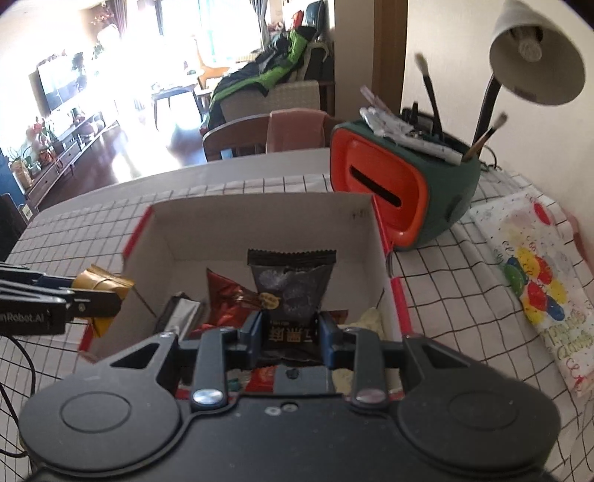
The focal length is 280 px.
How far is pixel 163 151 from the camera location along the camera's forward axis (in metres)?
2.484

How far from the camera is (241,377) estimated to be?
257 millimetres

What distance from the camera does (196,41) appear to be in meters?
3.182

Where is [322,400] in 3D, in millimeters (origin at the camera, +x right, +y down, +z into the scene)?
(7, 34, 56)

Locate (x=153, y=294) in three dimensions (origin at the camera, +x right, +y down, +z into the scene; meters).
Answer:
(-0.174, 0.052, 0.317)

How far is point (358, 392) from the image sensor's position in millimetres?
58

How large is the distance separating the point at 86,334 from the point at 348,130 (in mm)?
384

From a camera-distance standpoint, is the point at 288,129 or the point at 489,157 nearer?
the point at 489,157

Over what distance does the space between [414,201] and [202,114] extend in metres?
3.520

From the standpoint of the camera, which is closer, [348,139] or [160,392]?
[160,392]

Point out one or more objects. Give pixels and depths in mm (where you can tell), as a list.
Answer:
- desk lamp [535, 56]
- black packet [293, 282]: 129 mm
- open cardboard box [260, 226]: 336 mm
- balloon-patterned napkin [535, 278]
- orange-and-green holder [401, 193]: 311 mm

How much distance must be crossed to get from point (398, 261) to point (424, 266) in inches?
1.53

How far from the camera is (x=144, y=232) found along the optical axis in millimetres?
296

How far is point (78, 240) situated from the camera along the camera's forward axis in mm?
445

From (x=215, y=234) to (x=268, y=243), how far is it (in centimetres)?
7.0

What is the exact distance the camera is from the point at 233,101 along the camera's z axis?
1.605 meters

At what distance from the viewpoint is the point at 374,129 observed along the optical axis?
33.8cm

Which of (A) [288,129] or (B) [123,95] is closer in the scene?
(A) [288,129]
